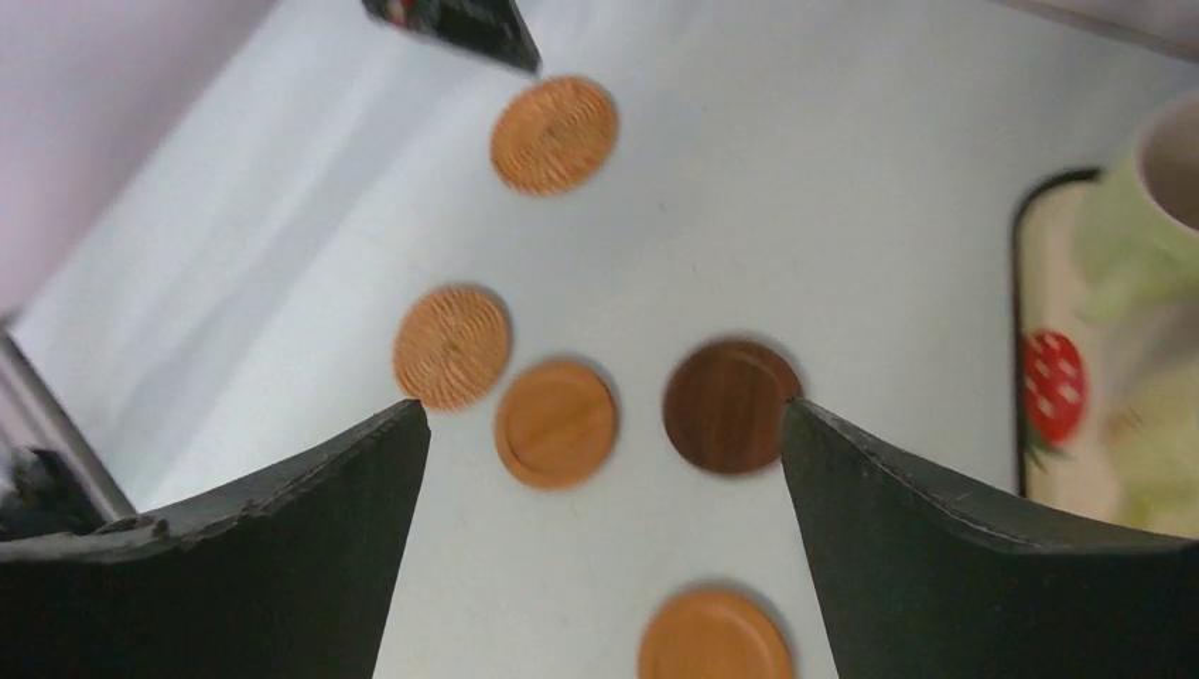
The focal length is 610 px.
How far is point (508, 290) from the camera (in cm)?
47.0
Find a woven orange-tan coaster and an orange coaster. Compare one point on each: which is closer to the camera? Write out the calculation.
Woven orange-tan coaster: at (556, 126), depth ≈ 49.8 cm
Orange coaster: at (556, 418), depth ≈ 42.3 cm
Comparison: 42.3 < 49.8
Closer to the camera: orange coaster
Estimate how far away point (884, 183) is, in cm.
40.9
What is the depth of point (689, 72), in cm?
47.8
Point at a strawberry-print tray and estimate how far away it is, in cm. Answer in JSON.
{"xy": [1100, 470], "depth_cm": 32.7}
